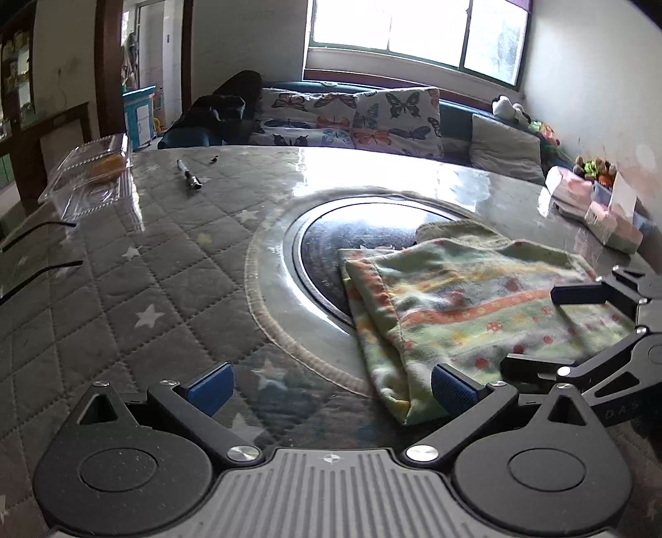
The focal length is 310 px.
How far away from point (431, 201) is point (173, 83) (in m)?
4.292

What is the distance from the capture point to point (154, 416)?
8.0 centimetres

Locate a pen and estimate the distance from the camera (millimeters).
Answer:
[188,174], 378 millimeters

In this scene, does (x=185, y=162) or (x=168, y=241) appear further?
(x=185, y=162)

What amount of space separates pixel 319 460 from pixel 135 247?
290 mm

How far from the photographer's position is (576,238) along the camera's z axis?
40.5 centimetres

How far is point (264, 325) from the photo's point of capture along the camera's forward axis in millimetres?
206

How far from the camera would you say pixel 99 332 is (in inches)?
7.02

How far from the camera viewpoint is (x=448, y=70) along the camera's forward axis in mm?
2037

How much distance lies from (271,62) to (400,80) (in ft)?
3.274

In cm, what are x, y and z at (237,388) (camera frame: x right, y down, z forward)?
(-5.7, 5.8, 16.8)

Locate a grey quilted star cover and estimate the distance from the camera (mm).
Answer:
[124, 269], 233 mm

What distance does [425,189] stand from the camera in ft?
1.417

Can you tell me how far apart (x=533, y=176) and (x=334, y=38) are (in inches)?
78.78

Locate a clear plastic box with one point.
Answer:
[91, 170]

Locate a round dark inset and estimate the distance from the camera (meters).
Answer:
(356, 232), 0.313 meters

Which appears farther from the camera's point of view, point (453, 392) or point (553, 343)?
point (553, 343)

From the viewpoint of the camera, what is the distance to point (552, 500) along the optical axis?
3.6cm

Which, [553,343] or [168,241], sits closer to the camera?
[553,343]

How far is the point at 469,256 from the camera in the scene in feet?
0.876

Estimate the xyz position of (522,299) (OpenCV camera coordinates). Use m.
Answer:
(0.160, 0.008, 0.223)
